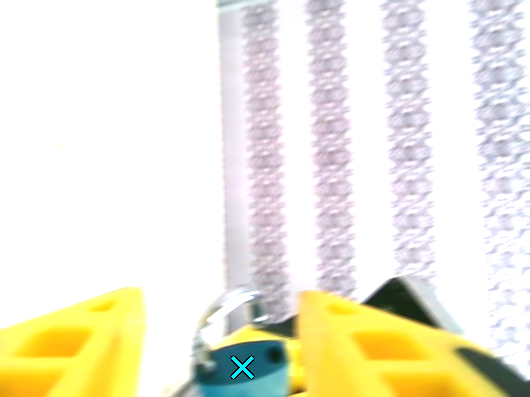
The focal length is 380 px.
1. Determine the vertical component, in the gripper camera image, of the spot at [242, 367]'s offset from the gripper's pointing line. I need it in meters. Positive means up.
-0.058
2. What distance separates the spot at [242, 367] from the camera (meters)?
0.142
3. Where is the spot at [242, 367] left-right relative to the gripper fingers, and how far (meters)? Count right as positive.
0.008
